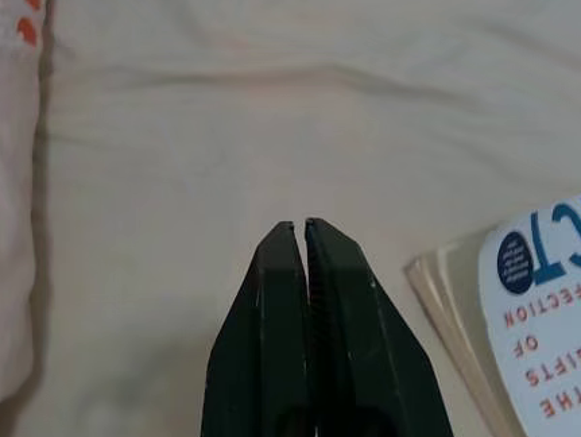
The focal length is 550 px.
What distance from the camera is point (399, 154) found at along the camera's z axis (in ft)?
1.337

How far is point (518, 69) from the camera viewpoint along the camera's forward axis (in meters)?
0.435

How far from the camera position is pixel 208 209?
1.305 ft

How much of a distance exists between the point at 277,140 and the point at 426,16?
176 millimetres

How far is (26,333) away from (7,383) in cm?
3.2

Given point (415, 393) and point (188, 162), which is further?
point (188, 162)

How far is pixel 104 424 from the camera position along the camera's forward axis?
337mm

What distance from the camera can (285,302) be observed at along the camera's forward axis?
82mm

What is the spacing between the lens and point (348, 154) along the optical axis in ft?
1.347

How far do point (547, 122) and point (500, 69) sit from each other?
0.057m

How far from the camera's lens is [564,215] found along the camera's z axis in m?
0.351

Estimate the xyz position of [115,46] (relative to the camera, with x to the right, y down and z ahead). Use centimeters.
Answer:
(-15.9, -15.6, 47.5)

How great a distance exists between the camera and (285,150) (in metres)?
0.415

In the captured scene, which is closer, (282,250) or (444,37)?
(282,250)

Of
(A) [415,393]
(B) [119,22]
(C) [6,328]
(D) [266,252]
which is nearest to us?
(A) [415,393]

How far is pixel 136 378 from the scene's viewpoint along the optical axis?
0.347 m

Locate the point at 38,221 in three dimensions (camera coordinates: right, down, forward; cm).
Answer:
(-19.0, 0.3, 40.1)

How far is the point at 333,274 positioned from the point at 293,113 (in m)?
0.356

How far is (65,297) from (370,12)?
1.118 feet

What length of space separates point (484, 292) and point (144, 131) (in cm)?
27.9

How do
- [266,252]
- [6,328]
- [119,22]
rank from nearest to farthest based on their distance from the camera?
[266,252] → [6,328] → [119,22]

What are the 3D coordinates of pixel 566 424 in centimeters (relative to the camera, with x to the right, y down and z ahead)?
(13.9, 10.3, 29.6)

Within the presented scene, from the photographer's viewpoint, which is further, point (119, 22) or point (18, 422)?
point (119, 22)
